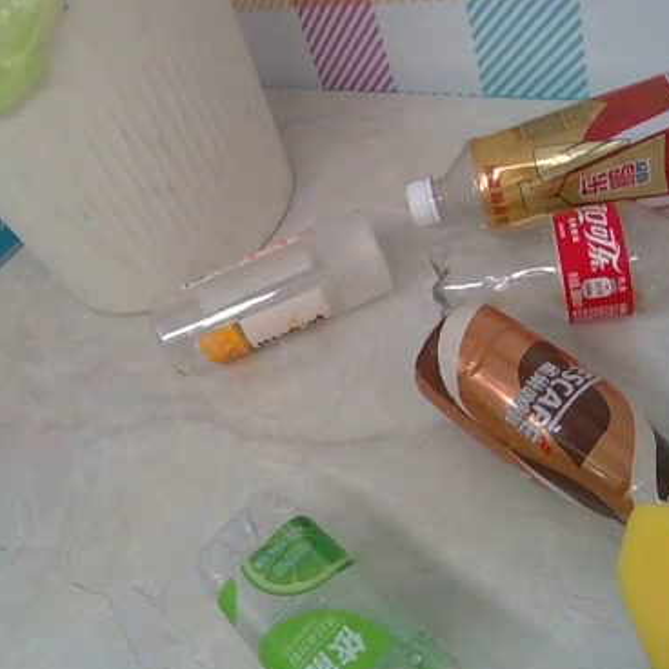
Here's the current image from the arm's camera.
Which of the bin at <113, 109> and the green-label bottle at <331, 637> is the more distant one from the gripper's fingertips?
the bin

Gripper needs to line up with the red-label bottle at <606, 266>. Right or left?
right

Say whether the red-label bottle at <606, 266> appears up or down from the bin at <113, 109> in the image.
down

